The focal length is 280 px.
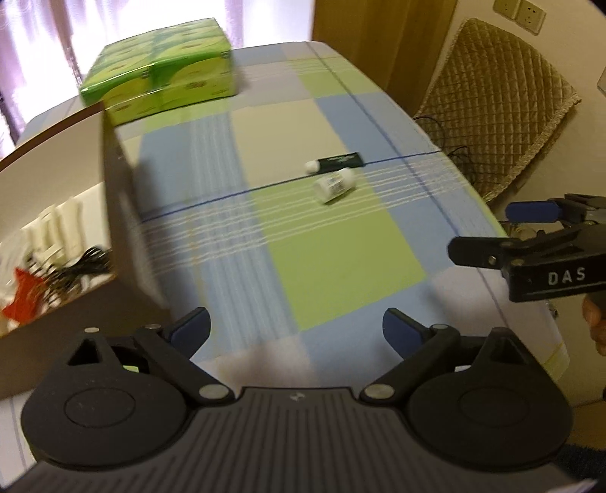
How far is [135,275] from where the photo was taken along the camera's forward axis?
17.7cm

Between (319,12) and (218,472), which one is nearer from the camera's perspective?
(218,472)

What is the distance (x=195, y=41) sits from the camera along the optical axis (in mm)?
367

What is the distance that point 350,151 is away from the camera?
378 millimetres

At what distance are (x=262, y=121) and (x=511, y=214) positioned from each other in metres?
0.36

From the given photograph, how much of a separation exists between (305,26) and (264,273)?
68.6 centimetres

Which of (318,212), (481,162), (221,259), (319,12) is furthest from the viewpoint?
(481,162)

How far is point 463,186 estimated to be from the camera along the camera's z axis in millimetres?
364

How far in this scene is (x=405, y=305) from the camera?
0.27 metres

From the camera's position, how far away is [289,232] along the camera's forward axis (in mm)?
303

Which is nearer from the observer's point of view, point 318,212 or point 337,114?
point 318,212

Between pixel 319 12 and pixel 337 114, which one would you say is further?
pixel 319 12

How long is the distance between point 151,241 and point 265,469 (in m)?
0.29

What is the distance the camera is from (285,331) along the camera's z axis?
9.71 inches

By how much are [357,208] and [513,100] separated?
647 mm

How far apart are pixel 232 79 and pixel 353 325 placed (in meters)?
0.41

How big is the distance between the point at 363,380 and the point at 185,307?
179 mm

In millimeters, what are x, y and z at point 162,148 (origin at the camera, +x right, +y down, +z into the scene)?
(-196, -136, 360)

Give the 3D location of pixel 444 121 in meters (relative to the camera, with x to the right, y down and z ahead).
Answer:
(0.481, -0.399, 0.780)

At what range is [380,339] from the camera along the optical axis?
0.25 meters

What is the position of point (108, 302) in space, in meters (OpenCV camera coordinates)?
(-0.121, 0.038, 0.147)

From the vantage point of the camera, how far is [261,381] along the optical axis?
0.22 meters

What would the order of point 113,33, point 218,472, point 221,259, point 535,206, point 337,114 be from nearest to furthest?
point 218,472 → point 535,206 → point 221,259 → point 337,114 → point 113,33
